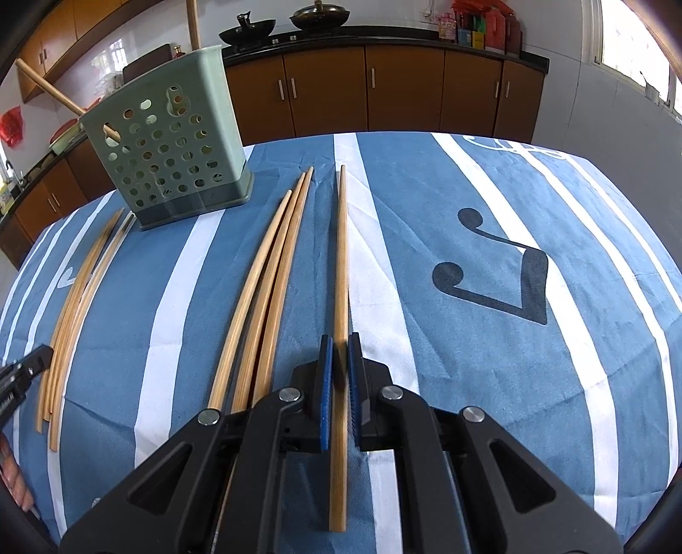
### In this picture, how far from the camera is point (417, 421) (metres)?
0.065 m.

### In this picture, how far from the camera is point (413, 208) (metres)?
0.202 m.

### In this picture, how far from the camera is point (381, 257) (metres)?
0.170 m.

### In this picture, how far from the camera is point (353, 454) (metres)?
0.099 m.

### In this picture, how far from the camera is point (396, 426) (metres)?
0.068 m.

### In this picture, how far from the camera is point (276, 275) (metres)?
0.164 m.

